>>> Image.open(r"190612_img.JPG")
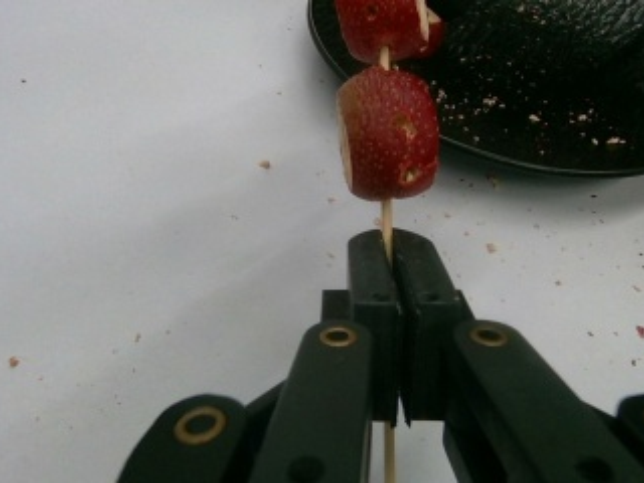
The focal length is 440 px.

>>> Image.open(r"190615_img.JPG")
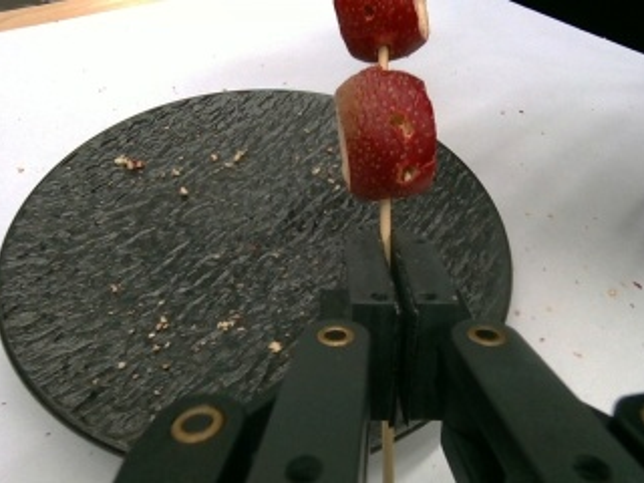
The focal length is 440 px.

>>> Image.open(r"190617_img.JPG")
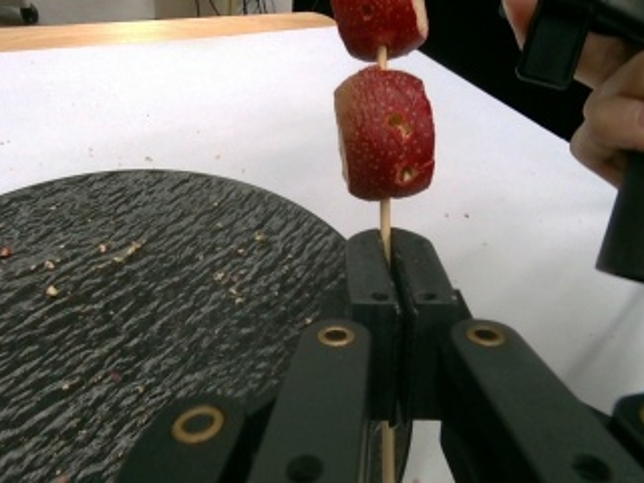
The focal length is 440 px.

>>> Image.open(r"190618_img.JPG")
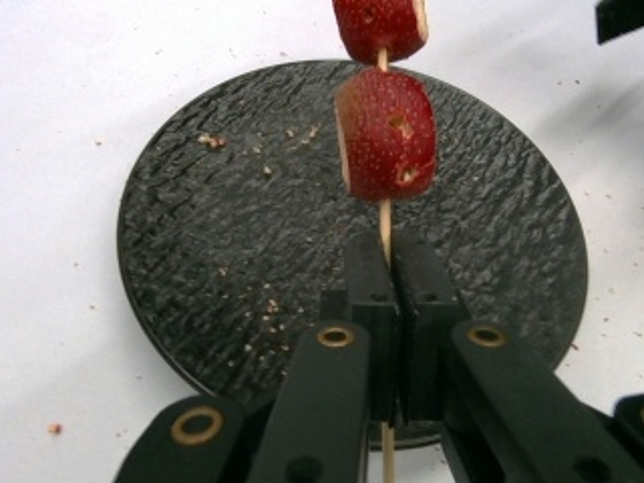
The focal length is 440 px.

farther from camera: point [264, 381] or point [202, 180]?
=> Point [202, 180]
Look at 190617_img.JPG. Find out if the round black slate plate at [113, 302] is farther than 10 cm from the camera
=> Yep
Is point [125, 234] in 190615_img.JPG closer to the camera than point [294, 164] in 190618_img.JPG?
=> Yep
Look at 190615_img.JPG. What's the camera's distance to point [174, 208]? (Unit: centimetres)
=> 20.9 cm
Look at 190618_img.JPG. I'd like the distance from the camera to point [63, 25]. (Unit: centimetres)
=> 29.2 cm
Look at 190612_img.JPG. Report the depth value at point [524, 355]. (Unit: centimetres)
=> 6.4 cm
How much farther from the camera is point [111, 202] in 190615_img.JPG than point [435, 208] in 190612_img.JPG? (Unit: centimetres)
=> 2.8 cm
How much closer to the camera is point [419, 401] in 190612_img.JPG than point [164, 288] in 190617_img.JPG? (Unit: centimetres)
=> 12.5 cm
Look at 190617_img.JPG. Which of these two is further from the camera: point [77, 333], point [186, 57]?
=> Point [186, 57]
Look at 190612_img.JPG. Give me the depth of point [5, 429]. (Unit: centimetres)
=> 12.3 cm
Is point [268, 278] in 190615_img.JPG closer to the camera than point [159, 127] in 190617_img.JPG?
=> Yep
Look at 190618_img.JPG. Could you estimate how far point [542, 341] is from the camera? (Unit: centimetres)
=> 17.0 cm
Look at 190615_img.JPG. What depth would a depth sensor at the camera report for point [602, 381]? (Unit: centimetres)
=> 17.1 cm
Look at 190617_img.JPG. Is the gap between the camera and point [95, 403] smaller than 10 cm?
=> Nope
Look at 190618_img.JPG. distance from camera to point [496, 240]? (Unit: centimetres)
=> 20.5 cm
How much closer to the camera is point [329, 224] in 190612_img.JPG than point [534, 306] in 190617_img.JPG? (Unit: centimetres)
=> 7.6 cm
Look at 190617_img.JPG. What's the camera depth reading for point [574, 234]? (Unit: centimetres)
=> 30.0 cm
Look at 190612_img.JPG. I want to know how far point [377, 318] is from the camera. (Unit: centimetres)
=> 7.5 cm
